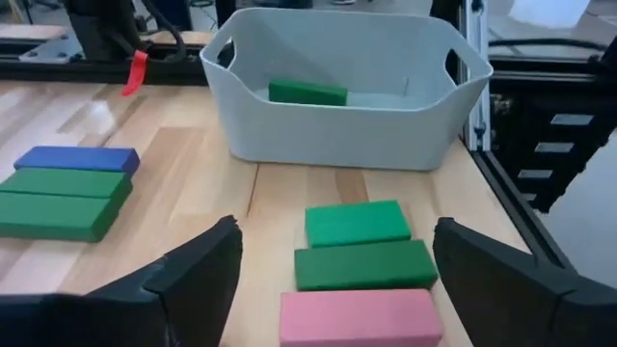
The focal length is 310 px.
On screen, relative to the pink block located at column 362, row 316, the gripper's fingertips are higher.
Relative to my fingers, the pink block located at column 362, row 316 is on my right.
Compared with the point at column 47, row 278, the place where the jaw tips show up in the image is higher.
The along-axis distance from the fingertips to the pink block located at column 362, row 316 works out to 19mm.
